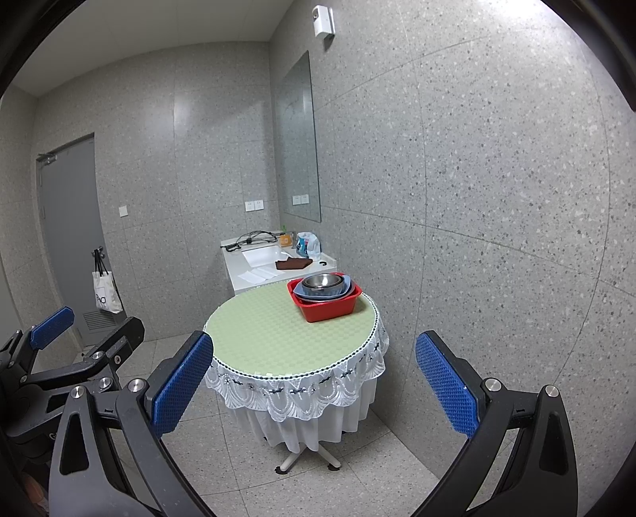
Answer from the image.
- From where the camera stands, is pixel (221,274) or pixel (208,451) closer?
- Pixel (208,451).
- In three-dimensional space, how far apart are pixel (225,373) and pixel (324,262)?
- 1079 millimetres.
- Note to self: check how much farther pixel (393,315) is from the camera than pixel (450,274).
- 356 millimetres.
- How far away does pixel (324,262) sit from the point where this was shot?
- 1625 millimetres.
